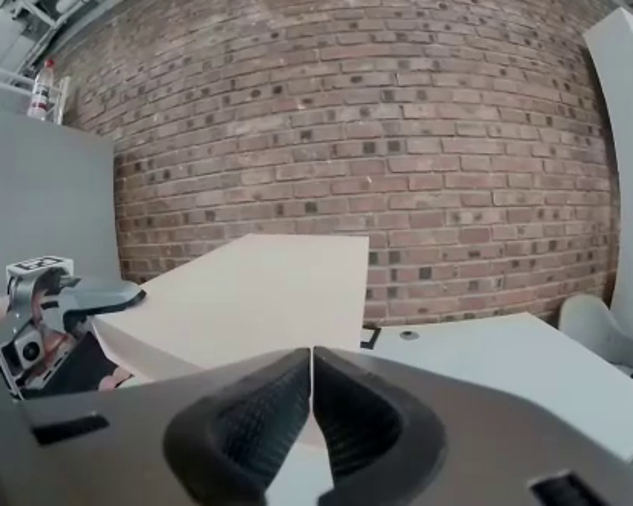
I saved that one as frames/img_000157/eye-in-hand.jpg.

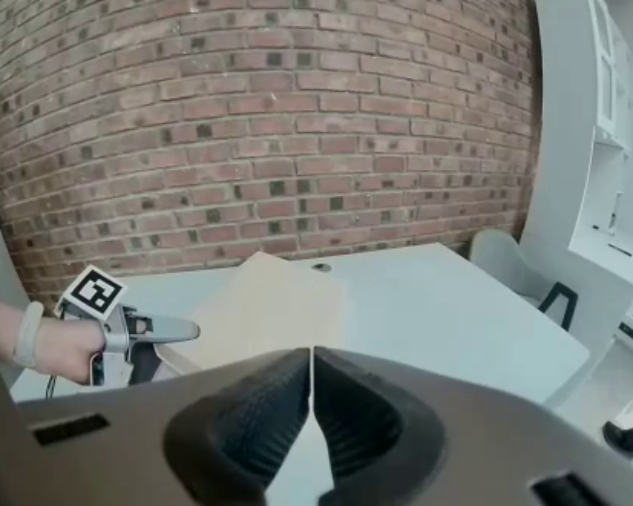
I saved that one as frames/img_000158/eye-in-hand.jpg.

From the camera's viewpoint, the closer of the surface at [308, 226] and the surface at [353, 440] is the surface at [353, 440].
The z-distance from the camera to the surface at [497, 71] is 0.615 meters.
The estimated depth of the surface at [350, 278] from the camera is 0.655 meters.
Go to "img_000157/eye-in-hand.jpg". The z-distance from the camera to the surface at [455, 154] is 0.660 meters.
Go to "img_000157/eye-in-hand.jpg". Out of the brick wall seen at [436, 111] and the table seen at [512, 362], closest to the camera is the table.
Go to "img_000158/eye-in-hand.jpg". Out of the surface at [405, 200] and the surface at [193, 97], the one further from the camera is the surface at [405, 200].
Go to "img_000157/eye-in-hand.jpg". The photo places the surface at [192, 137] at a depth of 0.742 meters.
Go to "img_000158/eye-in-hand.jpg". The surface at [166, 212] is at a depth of 0.600 meters.
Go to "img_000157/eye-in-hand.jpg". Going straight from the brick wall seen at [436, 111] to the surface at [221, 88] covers 0.769 meters.
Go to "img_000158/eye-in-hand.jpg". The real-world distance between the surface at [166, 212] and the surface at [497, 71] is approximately 1.297 meters.
